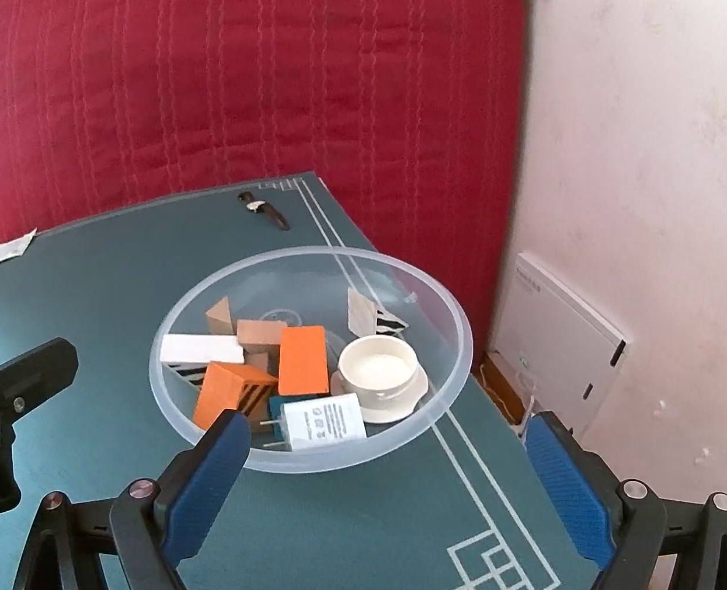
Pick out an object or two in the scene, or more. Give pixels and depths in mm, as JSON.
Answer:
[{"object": "cube", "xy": [257, 334], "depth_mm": 253}, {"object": "white block", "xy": [202, 351], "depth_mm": 227}, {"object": "white wall", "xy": [677, 178], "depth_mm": 416}, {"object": "white plug adapter", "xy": [320, 422], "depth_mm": 188}]

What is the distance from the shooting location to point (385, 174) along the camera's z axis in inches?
29.36

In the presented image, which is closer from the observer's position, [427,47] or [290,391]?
[290,391]

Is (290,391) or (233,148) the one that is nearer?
(290,391)

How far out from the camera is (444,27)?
59.8 centimetres

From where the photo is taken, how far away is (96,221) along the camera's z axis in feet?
1.795

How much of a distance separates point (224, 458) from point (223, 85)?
691 mm

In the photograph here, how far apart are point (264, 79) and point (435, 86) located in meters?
0.353

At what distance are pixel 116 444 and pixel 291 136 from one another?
624mm

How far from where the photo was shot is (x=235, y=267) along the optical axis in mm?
310

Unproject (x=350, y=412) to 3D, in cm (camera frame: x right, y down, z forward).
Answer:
(-0.8, 6.5, 19.3)

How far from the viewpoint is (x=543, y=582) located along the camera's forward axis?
12.3 centimetres

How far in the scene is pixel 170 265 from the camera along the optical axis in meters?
0.390

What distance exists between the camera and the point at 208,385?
0.640 ft

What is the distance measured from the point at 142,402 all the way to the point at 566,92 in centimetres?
89.9

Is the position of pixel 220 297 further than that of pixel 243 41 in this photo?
No

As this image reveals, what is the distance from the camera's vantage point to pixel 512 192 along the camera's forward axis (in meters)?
0.876

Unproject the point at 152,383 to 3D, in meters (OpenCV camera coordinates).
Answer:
(-0.134, 0.054, 0.195)
